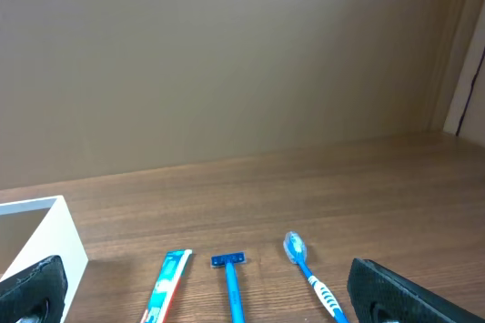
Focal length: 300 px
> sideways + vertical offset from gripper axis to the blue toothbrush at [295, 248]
right 92 millimeters, then down 161 millimeters
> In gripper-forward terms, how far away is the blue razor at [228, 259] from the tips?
approx. 199 millimeters
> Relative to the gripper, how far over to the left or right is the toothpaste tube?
left 46 millimeters
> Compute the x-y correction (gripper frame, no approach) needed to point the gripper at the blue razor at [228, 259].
right 15 millimeters, then down 179 millimeters
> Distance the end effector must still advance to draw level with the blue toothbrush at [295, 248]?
approx. 197 millimeters
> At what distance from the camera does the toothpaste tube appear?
approx. 361 millimeters
